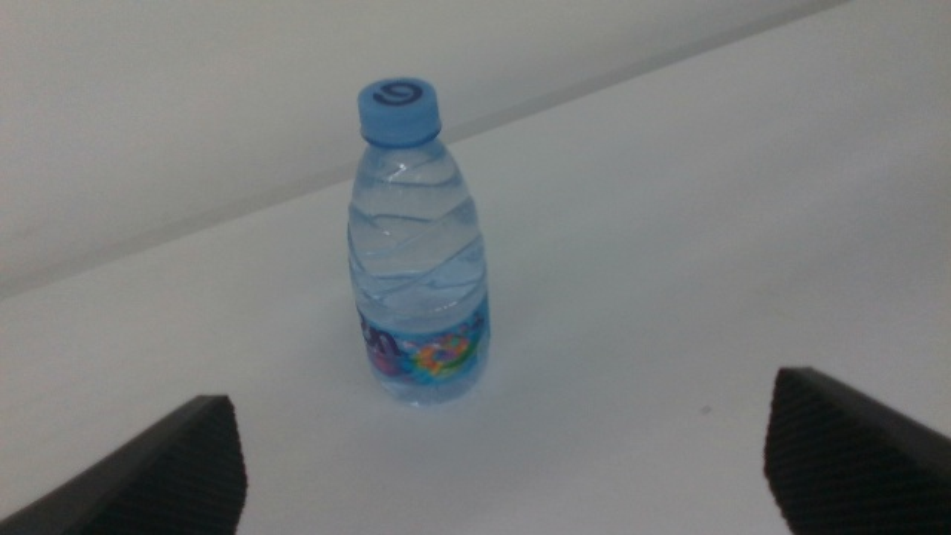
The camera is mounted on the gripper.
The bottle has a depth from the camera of 293 mm.
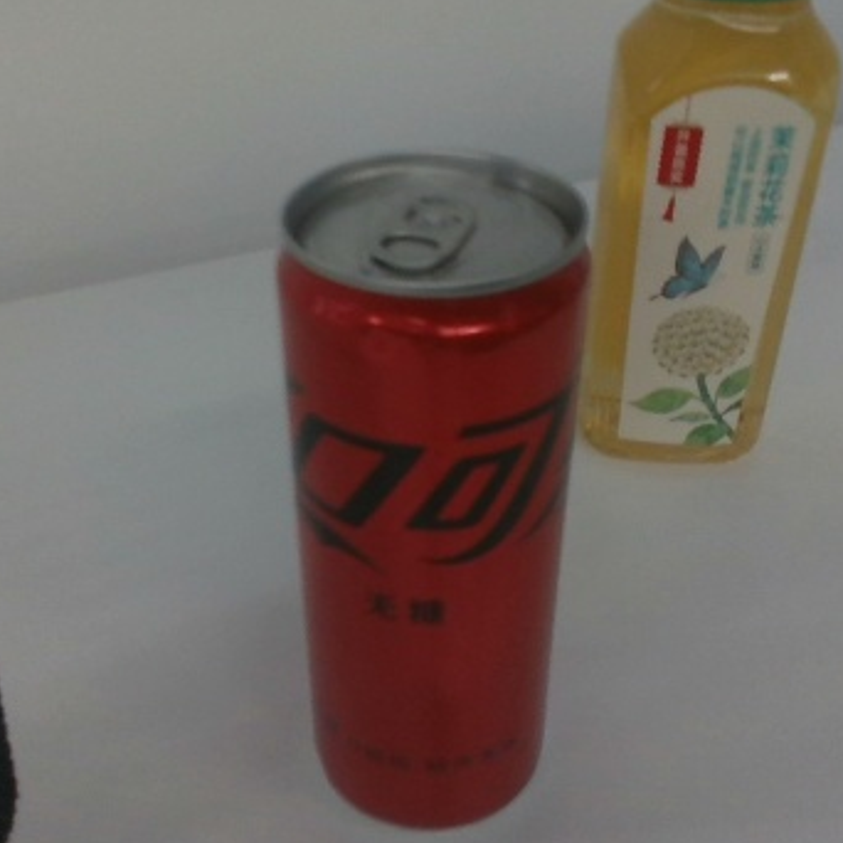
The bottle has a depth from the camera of 296 mm.
